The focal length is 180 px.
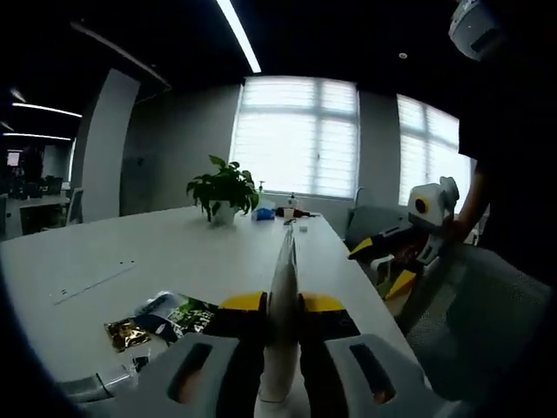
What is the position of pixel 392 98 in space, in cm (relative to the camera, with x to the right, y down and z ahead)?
(174.9, -172.8, 212.5)

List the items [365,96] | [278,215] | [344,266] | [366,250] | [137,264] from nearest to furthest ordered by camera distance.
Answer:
1. [366,250]
2. [137,264]
3. [344,266]
4. [278,215]
5. [365,96]

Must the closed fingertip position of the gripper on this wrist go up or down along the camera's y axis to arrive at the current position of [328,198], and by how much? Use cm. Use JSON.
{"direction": "up", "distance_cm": 18.7}

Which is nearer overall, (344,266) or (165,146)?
(344,266)

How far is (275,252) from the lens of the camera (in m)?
0.604

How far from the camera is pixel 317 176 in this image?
7.864 feet

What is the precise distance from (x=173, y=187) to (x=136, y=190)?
1.030m

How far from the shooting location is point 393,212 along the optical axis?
4.176 feet

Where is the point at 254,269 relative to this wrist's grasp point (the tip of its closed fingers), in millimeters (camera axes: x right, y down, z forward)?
(-68, 106, 327)

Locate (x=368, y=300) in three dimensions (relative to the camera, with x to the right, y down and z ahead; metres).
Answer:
(0.182, 0.192, 0.322)

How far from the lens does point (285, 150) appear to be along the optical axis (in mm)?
2419

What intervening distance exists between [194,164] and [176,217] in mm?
1862

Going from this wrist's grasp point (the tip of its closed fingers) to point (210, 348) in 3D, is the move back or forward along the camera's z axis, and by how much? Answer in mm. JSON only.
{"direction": "back", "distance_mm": 75}

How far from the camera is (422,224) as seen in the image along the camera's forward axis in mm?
219

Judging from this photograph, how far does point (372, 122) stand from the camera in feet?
7.249

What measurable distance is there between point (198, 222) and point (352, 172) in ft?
6.813

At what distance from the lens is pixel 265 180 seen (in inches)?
97.72

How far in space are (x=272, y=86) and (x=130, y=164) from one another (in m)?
3.041

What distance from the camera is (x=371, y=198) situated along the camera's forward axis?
226.7 cm

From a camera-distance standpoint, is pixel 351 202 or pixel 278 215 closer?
pixel 278 215

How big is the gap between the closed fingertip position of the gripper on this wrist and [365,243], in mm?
212

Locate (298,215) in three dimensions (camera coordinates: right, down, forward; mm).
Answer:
(131, 57, 1497)

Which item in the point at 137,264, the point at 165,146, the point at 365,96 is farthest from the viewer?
the point at 165,146

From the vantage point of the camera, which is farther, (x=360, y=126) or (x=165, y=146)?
(x=165, y=146)

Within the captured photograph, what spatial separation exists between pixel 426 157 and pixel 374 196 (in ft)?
3.887

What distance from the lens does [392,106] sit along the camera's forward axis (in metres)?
2.142

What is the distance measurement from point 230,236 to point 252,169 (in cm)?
188.5
